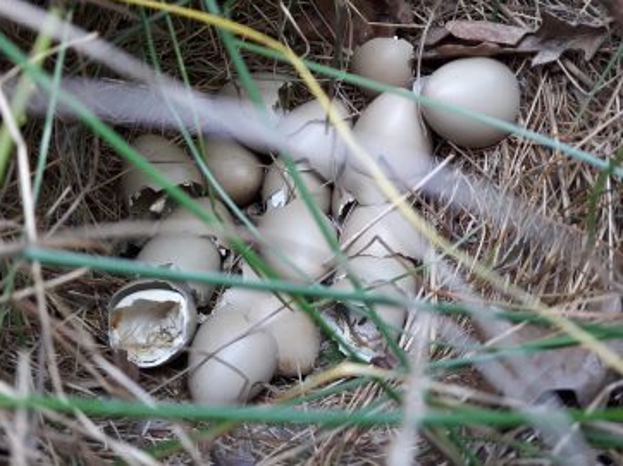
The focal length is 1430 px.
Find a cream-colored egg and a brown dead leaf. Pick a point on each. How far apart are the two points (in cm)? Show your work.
Cream-colored egg: pixel (389, 147), depth ≈ 54.1 cm
Brown dead leaf: pixel (513, 40), depth ≈ 54.5 cm
Difference in the image plane ≈ 6.2 cm
Depth difference = 54.5 − 54.1 = 0.4 cm
Distance = √(difference in the image plane² + depth difference²) = √(6.2² + 0.4²) = 6.2 cm
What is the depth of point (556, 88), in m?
0.546
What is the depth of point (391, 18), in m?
0.576
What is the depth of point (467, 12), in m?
0.568
